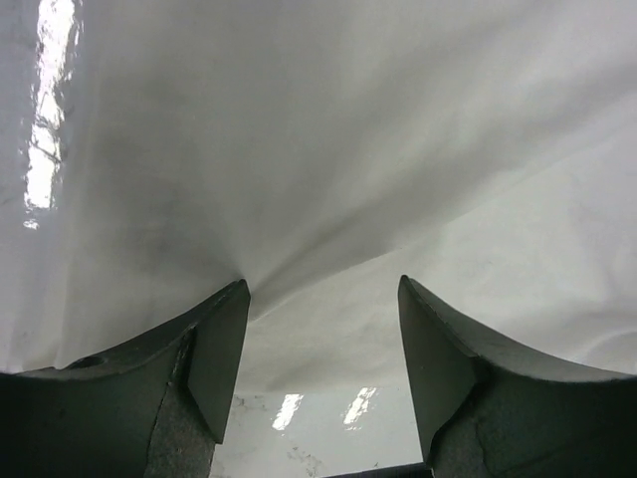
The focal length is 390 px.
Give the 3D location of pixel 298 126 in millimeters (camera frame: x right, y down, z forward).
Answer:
(-9, -38, 129)

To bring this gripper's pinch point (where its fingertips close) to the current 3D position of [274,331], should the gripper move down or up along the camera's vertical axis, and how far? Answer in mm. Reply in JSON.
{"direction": "down", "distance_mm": 21}

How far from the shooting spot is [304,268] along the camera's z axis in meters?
0.157

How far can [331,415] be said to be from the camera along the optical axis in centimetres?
21.6

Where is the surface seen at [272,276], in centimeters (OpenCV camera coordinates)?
(-2.0, 1.4, 15.3)

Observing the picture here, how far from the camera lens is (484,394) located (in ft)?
0.228

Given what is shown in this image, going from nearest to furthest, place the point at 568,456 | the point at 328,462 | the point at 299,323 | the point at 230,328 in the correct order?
the point at 568,456
the point at 230,328
the point at 299,323
the point at 328,462

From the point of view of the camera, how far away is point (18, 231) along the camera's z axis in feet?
0.374

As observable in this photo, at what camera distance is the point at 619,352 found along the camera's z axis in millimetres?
310

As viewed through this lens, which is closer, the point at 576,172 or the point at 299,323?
the point at 299,323

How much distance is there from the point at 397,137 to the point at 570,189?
11.5 centimetres

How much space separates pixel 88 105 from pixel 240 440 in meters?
0.169

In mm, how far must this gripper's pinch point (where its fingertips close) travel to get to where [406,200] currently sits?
51

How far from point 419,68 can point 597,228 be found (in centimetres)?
16.3

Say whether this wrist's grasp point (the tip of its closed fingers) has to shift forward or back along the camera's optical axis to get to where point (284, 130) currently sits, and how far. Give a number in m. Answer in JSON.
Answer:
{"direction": "back", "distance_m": 0.021}

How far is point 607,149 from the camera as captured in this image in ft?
0.641

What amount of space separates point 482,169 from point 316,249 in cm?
8.0

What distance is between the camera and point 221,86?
4.53 inches

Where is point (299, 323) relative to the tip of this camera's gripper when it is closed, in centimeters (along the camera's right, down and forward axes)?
(-0.9, 1.8, 2.3)

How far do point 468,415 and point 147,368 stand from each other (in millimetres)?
62

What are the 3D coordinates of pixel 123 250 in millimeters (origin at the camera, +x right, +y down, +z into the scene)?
(-66, 3, 128)

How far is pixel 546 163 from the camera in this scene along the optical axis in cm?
18.3

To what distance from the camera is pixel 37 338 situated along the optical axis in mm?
132

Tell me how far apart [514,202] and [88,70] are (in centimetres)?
18.1

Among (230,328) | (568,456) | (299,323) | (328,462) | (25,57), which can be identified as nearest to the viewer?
(568,456)

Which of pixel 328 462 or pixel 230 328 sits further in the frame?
pixel 328 462

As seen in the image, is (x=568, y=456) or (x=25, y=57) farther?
(x=25, y=57)
